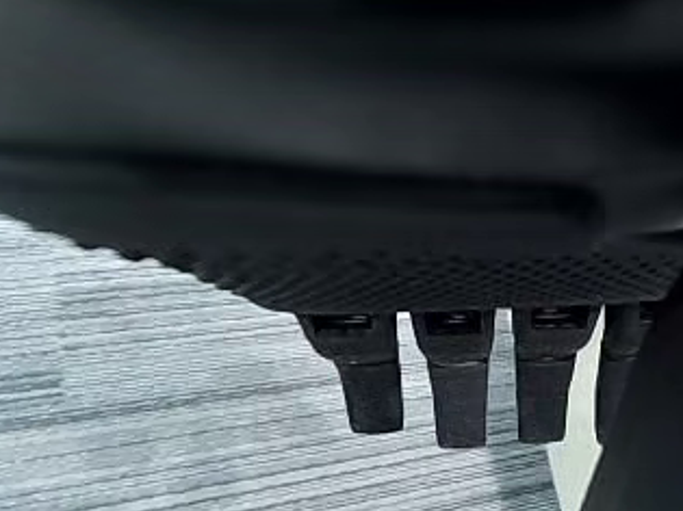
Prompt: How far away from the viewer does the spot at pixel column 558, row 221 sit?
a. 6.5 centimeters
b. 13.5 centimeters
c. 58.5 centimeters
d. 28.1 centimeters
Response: a

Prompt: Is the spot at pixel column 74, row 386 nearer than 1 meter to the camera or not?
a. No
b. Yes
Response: b

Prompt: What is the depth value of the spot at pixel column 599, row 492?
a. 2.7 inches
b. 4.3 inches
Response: a

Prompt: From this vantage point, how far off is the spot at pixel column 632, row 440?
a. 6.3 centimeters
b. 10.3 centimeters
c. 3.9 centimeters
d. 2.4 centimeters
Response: a

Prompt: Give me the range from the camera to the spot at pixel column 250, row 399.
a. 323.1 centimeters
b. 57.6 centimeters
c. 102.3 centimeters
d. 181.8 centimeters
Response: b

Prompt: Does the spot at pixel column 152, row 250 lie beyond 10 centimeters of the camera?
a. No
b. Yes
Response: a

